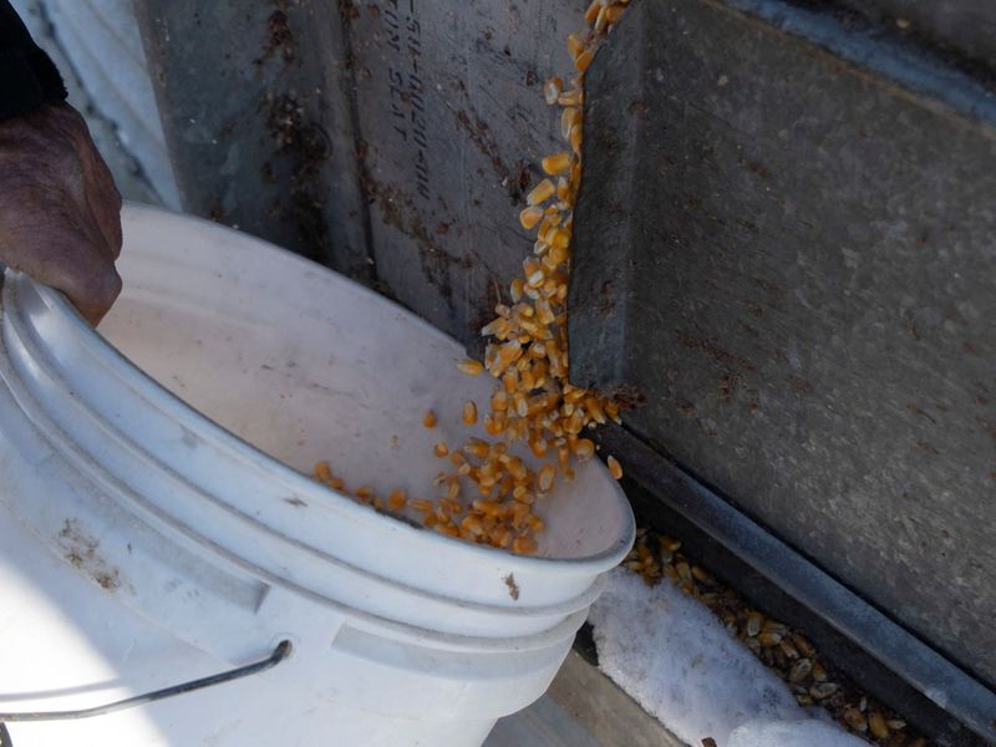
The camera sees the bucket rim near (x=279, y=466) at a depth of 76.3 cm.
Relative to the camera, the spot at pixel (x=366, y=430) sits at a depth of 106.8 cm.
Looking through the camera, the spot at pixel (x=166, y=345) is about 104.5 cm away.
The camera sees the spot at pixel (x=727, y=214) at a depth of 88.5 cm.
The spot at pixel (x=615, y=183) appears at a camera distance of 92.1 cm.
